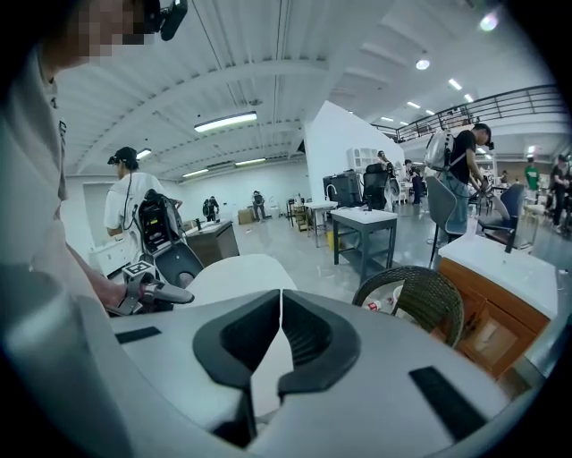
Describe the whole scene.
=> A gripper with dark jaws is in the foreground, with a person standing close by on the left. Beyond it is a bright hall with a white ceiling, strip lights, tables, chairs and a wicker-style seat. Several people are spread around the room, and some wear backpacks and gear on their heads.
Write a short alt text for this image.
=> Fisheye gripper view of people with backpacks and headgear working in a bright, furnished hall.
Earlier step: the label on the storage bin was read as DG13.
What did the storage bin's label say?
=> The storage bin's label said DG13.
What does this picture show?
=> It is a wide fisheye view from a gripper of a large white indoor workspace where several people stand near tables and chairs, some of them wearing headgear and backpacks.
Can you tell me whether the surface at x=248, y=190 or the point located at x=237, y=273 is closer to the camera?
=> the point located at x=237, y=273
